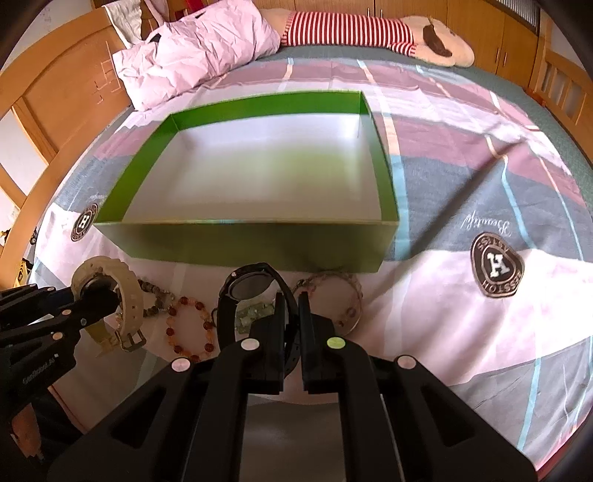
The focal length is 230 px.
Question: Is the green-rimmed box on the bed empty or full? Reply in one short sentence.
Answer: The green-rimmed box is empty.

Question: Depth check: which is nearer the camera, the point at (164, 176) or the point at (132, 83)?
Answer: The point at (164, 176)

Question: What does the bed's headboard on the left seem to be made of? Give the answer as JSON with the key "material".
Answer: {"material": "wood"}

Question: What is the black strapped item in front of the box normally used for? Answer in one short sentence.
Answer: It is normally worn on the wrist to tell the time.

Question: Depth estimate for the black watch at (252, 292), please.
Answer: Approximately 148 millimeters

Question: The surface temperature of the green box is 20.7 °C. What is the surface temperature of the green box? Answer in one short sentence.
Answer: The green box's surface temperature is 20.7 °C.

